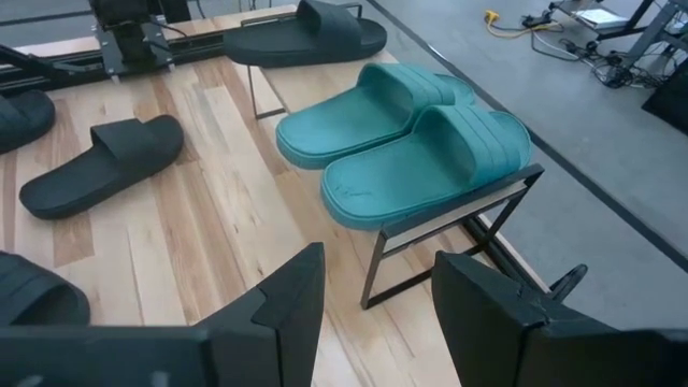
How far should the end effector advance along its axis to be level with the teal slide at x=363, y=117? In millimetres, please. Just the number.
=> 318
